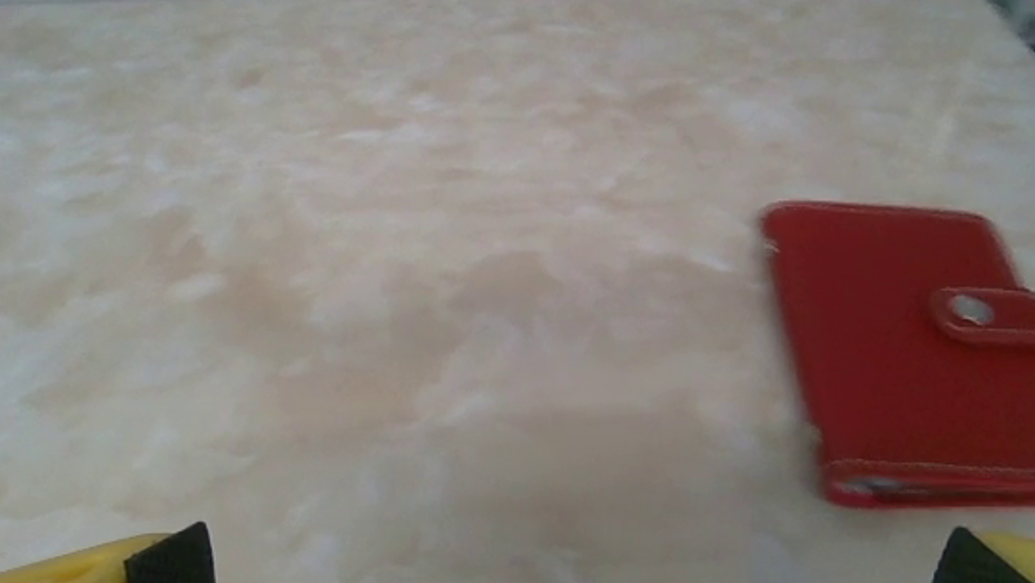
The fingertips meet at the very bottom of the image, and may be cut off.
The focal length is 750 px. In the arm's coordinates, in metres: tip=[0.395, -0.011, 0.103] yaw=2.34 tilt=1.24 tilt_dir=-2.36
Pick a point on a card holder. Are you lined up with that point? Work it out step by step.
Card holder: pixel (921, 356)
Going straight down, the gripper lands: below the picture
Error right in the picture: about 0.102 m
Error up in the picture: about 0.099 m
Picture right, in the arm's axes = (cos(yaw), sin(yaw)) = (cos(2.34), sin(2.34)) = (-0.696, 0.718)
Picture up, in the arm's axes = (-sin(yaw), cos(yaw)) = (-0.718, -0.696)
Move = error right * picture right + error up * picture up = 0.102 * (-0.696, 0.718) + 0.099 * (-0.718, -0.696) = (-0.142, 0.004) m
Goal = tip + move = (0.395, -0.011) + (-0.142, 0.004) = (0.253, -0.007) m
Length of the move = sqrt((-0.142)^2 + 0.004^2) = 0.142 m
Lined up (within 0.02 m)? 0.142 >= 0.02, so no
